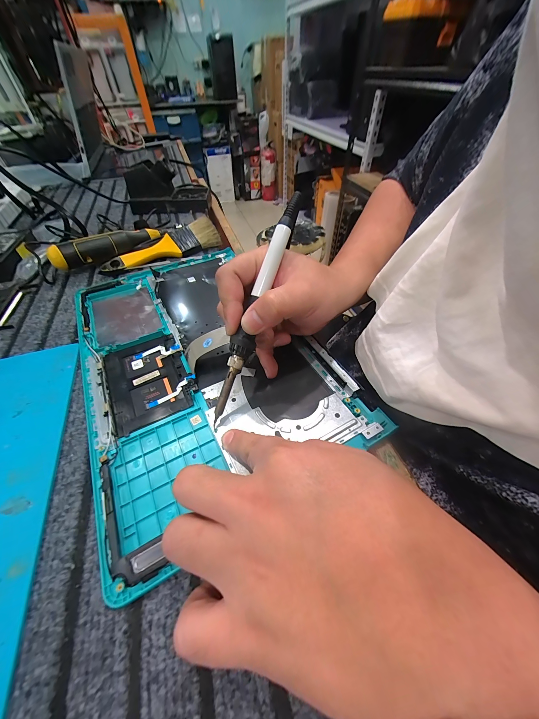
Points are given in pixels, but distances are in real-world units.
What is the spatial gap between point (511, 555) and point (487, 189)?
9.07 inches

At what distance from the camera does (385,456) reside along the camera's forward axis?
208mm

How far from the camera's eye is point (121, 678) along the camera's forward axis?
132 mm

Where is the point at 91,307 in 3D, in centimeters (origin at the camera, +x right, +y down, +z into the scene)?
(-22.4, -6.6, 31.8)

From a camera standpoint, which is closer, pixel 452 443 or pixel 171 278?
pixel 452 443

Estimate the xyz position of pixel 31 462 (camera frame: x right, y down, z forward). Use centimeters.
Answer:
(-18.9, 8.2, 20.1)

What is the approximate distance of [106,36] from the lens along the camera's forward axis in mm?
1145

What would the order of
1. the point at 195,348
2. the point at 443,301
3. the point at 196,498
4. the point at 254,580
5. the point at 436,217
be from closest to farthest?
the point at 254,580 < the point at 196,498 < the point at 443,301 < the point at 436,217 < the point at 195,348

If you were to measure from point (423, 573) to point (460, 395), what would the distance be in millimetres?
118

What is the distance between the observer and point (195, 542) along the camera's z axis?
0.115 meters

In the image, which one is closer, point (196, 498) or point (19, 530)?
point (196, 498)

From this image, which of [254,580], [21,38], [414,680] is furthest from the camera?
[21,38]

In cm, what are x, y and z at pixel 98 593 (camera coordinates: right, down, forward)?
(-10.4, 14.2, 15.3)

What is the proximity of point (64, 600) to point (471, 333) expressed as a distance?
0.299 meters

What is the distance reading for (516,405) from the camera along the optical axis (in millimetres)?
140

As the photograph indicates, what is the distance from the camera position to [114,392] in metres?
0.238

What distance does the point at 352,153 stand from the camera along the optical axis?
1247 mm

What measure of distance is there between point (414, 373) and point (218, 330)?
184 millimetres

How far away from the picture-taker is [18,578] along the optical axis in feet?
0.510

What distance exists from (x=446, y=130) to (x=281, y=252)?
203mm

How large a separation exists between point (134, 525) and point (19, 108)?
2216 mm

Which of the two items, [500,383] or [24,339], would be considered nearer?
[500,383]

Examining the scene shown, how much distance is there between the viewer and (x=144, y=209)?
1.745 feet
